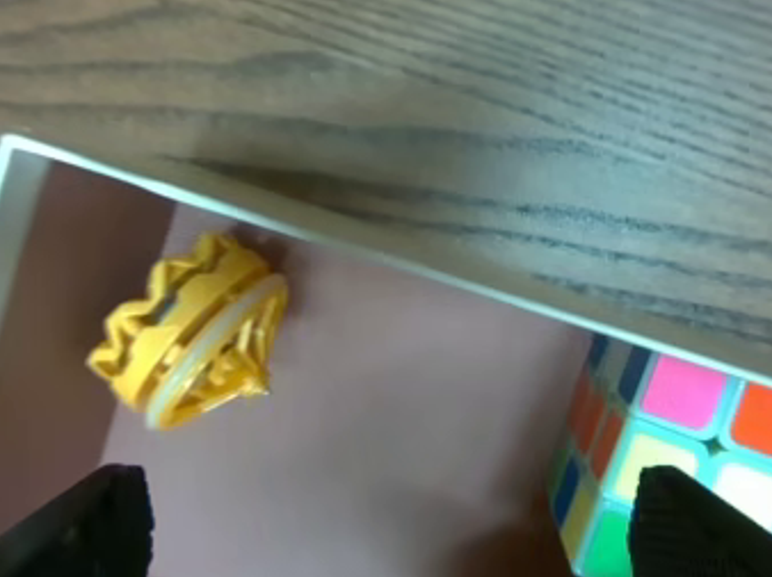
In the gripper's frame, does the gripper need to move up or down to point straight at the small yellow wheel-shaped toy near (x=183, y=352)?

down

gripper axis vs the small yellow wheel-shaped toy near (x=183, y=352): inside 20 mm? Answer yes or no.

no

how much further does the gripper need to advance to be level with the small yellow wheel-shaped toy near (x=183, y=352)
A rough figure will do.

76 mm

